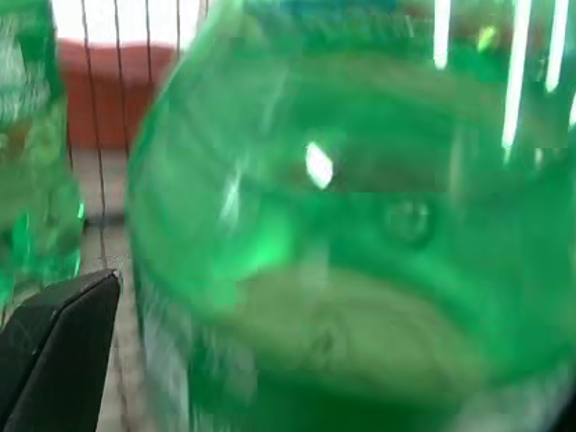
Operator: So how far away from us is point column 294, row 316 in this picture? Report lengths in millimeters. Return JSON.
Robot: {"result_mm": 53}
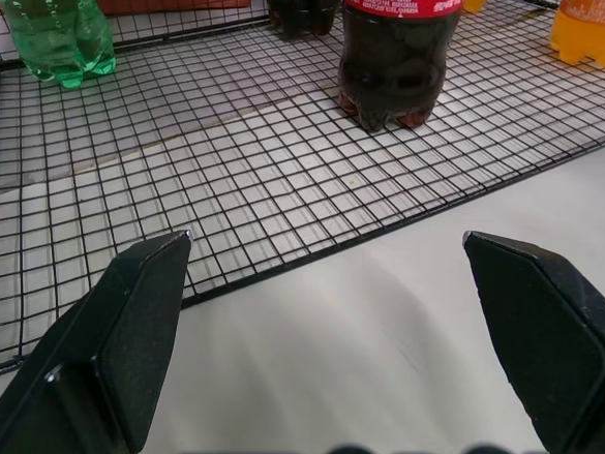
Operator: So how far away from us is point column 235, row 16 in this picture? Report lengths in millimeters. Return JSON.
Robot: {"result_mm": 372}
